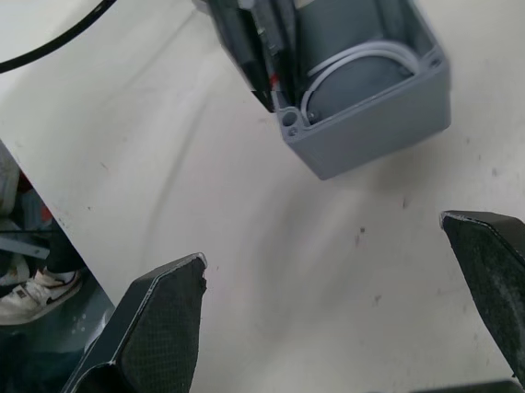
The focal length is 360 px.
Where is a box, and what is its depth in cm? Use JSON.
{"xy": [368, 109], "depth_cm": 13.5}
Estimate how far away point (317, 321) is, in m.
0.17
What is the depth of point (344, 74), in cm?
16.3
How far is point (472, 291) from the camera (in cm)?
9.2
